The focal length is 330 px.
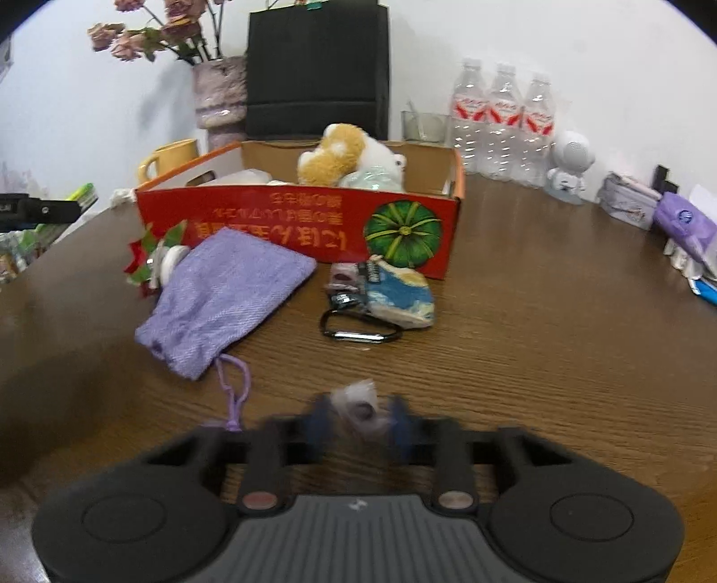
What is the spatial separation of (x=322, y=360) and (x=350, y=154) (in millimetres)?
287

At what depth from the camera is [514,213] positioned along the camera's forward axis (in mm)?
412

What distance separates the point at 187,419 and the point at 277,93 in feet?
1.859

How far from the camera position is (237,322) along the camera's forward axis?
0.215m

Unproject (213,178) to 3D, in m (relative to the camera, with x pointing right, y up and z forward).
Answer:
(-0.206, 0.206, 0.410)

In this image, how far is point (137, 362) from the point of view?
0.198m

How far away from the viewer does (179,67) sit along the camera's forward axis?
56.4cm

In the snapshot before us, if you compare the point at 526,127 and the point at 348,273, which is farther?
the point at 526,127

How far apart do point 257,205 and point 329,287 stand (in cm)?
9.7

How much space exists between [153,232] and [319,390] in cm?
27.9

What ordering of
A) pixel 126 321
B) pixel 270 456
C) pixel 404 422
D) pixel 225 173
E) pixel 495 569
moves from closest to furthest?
pixel 495 569 → pixel 270 456 → pixel 404 422 → pixel 126 321 → pixel 225 173

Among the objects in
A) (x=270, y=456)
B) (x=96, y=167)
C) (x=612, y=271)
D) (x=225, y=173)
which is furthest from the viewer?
(x=96, y=167)

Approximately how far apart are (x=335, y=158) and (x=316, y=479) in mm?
360

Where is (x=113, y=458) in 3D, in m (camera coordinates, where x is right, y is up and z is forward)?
(-0.141, -0.077, 0.141)

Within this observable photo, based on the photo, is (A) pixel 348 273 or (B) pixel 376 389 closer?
(B) pixel 376 389

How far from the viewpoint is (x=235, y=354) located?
0.205 metres

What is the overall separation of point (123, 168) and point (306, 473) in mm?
1141

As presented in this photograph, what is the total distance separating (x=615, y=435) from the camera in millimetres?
154

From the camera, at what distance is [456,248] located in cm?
31.9

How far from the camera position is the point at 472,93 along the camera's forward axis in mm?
455

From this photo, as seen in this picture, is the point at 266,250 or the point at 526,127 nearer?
the point at 266,250

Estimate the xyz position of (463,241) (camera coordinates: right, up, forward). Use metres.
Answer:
(0.109, 0.085, 0.331)

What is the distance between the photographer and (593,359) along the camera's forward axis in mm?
204
